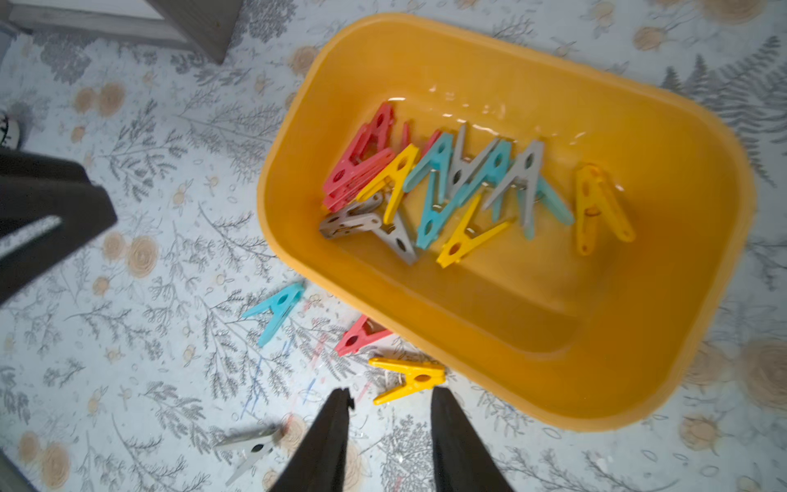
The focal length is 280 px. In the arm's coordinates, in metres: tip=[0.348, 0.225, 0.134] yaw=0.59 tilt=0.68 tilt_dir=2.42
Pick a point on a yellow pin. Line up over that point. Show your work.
Yellow pin: at (408, 376)
Going straight down, the gripper lands at: (422, 348)
Gap right in the image ≈ -0.009 m
Gap up in the image ≈ -0.017 m
Image right, in the arm's axes = (cos(yaw), sin(yaw)) = (cos(0.59), sin(0.59)) = (0.831, 0.556)
Image up, in the arm's axes = (-sin(yaw), cos(yaw)) = (-0.556, 0.831)
Move = gap right · image right + gap up · image up = -0.009 · (0.831, 0.556) + (-0.017) · (-0.556, 0.831) = (0.002, -0.019) m
Target = tip + move = (0.348, 0.225) + (0.002, -0.019) = (0.350, 0.206) m
Distance to move = √(0.002² + (-0.019)²) = 0.019 m
Lined up before moving (within 0.02 m)? 0.019 < 0.02, so yes
